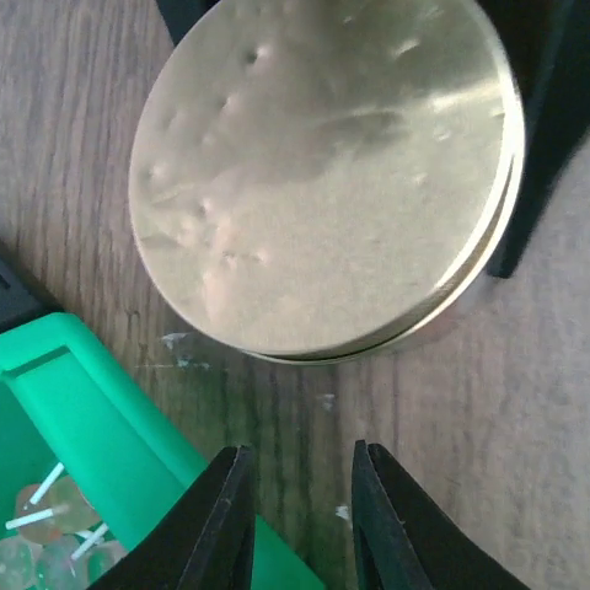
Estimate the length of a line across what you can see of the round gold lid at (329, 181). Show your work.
Real size ≈ 8.3 cm
Opposite edges: (128, 181), (519, 181)
Size in pixels = 519 − 128 = 391 px
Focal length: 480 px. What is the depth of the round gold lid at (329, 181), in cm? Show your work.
Distance = focal length × real size / size in pixels = 480 × 8.3 / 391 = 10.2 cm
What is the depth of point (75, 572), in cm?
16.8
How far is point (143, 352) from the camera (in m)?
0.18
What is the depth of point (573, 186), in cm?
13.4
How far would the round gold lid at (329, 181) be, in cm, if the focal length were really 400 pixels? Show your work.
Distance = focal length × real size / size in pixels = 400 × 8.3 / 391 = 8.5 cm
